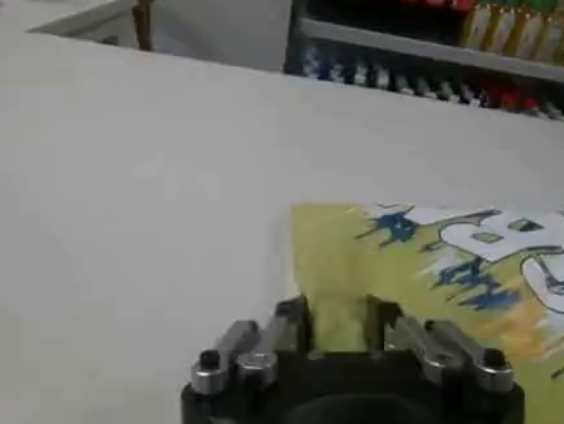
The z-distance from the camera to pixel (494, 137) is 18.8 inches.
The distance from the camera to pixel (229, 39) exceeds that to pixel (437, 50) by 24.6 inches.
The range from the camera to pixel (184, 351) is 8.1 inches.
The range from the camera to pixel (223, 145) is 15.0 inches.
